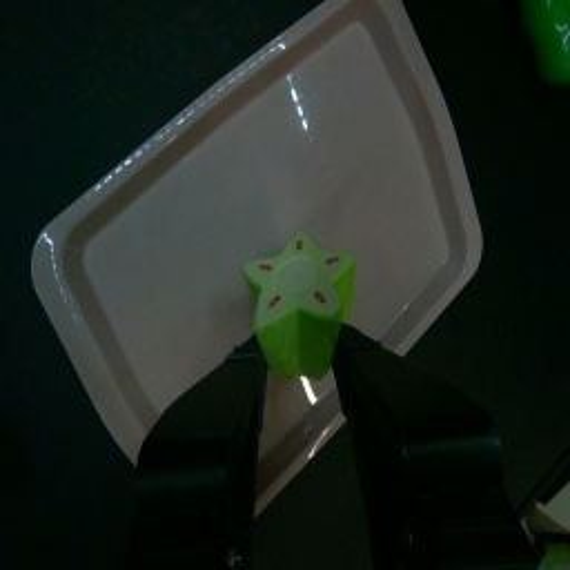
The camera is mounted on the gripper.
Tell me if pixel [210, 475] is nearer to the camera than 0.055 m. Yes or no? no
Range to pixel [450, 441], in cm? Close to 7.2 cm.
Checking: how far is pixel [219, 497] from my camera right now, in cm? Pixel [219, 497] sits about 7.0 cm away.
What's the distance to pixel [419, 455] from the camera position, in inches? Pixel [419, 455] sits about 2.8 in away.
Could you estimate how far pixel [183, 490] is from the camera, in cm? I'd say 6.9 cm.
